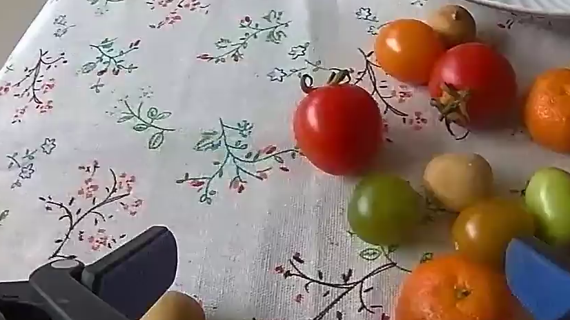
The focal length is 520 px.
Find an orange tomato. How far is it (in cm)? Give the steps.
Location: (408, 47)
Endpoints: (392, 76), (421, 21)
Size in the image = √((421 - 392)² + (76 - 21)²) = 62 px
Real size ≈ 2.9 cm
Distance from the camera = focal length · real size / size in the image = 520 · 2.9 / 62 = 24.3 cm
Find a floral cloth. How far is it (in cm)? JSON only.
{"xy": [143, 103], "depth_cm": 24.9}
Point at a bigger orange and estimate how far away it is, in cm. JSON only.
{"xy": [454, 306], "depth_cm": 14.6}
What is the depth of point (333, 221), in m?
0.204
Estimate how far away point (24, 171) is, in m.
0.224
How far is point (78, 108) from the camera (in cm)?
24.8
